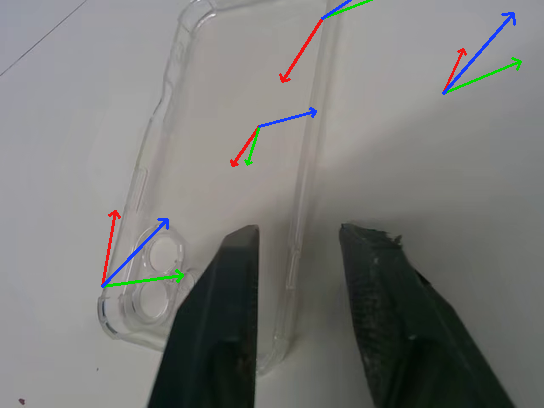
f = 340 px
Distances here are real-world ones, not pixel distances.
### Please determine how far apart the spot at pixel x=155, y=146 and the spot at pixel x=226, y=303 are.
114 mm

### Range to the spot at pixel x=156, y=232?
144 mm

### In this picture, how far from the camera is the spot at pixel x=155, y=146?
158 mm

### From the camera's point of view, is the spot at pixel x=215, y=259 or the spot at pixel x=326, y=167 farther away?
the spot at pixel x=326, y=167

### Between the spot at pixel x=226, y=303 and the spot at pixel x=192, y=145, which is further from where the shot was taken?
the spot at pixel x=192, y=145

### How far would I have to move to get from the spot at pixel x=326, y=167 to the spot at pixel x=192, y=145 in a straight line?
64 mm

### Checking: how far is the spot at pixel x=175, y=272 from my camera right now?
135 mm

